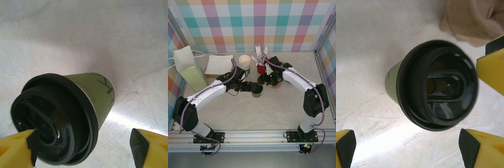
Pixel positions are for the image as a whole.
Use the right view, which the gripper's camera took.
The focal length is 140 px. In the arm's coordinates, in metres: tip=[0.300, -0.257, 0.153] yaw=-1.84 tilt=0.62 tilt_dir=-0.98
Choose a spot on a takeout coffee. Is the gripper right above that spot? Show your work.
Takeout coffee: at (436, 85)
Where the gripper would land: (370, 107)
Gap right in the picture ≈ 0.035 m
Gap up in the picture ≈ 0.034 m
Picture right, in the arm's axes = (cos(yaw), sin(yaw)) = (cos(-1.84), sin(-1.84)) = (-0.266, -0.964)
Picture up, in the arm's axes = (-sin(yaw), cos(yaw)) = (0.964, -0.266)
Move = gap right · picture right + gap up · picture up = 0.035 · (-0.266, -0.964) + 0.034 · (0.964, -0.266) = (0.023, -0.043) m
New position = tip + move = (0.300, -0.257) + (0.023, -0.043) = (0.323, -0.300) m
Length of the move = √(0.023² + (-0.043)²) = 0.049 m
Lined up (within 0.02 m)? 0.049 ≥ 0.02, so no
